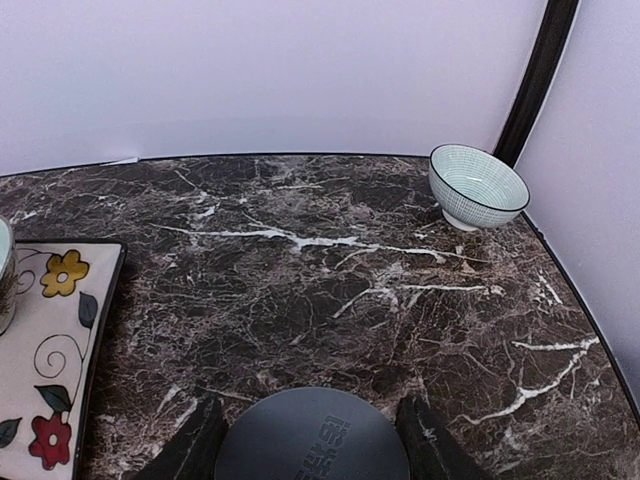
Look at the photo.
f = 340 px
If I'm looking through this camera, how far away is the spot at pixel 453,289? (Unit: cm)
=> 28.2 cm
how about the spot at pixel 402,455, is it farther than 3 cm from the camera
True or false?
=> true
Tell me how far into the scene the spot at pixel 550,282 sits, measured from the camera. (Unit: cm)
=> 29.7 cm
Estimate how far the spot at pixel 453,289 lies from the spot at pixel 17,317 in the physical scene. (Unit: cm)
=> 37.4 cm
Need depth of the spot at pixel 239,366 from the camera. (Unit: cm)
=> 21.9 cm
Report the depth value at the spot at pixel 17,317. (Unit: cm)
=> 20.4 cm
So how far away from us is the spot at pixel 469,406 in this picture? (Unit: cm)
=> 20.7 cm
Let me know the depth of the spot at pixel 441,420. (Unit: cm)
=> 20.0 cm
